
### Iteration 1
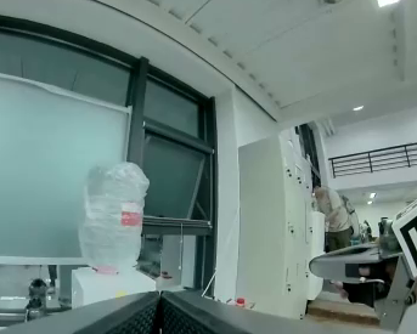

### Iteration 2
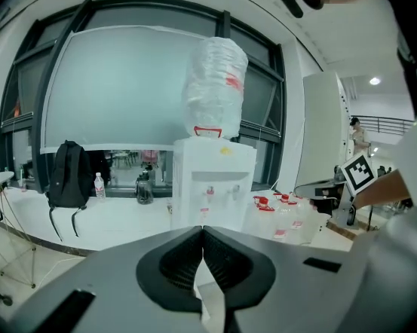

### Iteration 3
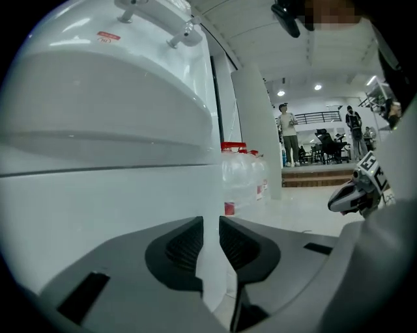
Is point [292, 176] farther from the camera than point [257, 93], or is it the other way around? point [292, 176]
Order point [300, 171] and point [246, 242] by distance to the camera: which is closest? point [246, 242]
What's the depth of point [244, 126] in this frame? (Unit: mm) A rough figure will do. 1130mm
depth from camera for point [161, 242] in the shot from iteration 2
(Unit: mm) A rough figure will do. 73mm
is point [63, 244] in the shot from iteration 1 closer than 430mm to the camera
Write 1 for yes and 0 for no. 0
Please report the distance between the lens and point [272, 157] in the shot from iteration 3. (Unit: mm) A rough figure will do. 952mm
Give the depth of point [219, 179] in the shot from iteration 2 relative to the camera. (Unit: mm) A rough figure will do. 430mm
